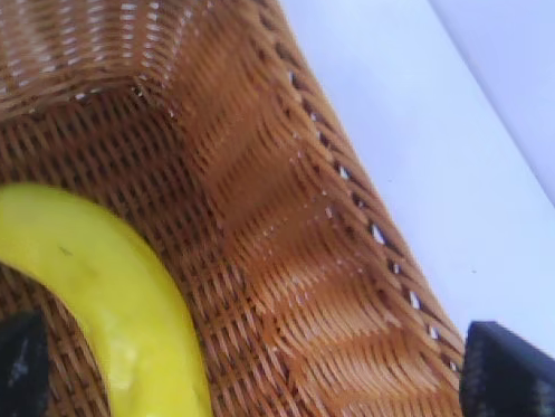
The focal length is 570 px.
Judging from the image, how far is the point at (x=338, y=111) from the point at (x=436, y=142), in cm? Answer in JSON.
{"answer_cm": 5.6}

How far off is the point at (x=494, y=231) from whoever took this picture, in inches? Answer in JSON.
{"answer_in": 11.8}

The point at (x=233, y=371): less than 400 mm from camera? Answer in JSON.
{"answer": true}

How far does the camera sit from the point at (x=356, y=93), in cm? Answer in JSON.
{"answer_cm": 28.9}

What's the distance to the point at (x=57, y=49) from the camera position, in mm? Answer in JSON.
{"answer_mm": 211}

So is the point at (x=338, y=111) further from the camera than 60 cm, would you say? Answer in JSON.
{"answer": false}

